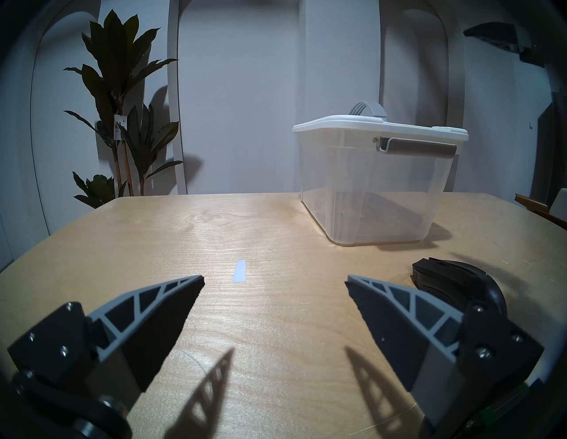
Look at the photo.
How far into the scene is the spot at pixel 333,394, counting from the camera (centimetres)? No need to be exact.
around 12 cm
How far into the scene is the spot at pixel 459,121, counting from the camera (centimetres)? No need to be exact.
around 144 cm
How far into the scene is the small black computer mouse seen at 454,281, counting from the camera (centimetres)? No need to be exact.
around 17 cm
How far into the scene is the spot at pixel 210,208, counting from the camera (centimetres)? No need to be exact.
around 46 cm
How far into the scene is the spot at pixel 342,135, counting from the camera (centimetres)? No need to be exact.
around 24 cm
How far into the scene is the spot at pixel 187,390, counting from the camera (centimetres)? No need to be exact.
around 12 cm
